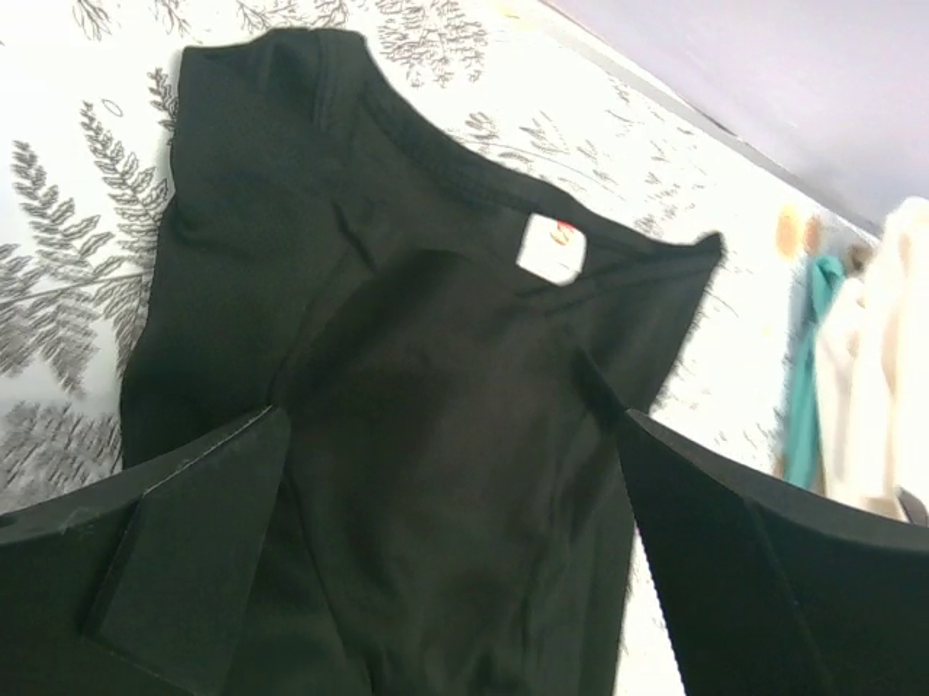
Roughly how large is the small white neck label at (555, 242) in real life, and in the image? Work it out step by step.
Real span ≈ 2.6 cm
Endpoints: (544, 279), (562, 222)
Span in the image = √((562 − 544)² + (279 − 222)²) = 60 px
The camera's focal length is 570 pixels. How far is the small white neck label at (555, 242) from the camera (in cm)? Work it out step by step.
Depth = focal length × real span ÷ span in the image = 570 × 2.6 ÷ 60 = 24.7 cm
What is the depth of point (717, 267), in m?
0.299
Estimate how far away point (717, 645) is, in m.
0.092
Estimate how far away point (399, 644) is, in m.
0.195
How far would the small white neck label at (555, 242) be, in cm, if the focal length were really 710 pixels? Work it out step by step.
Depth = focal length × real span ÷ span in the image = 710 × 2.6 ÷ 60 = 30.8 cm
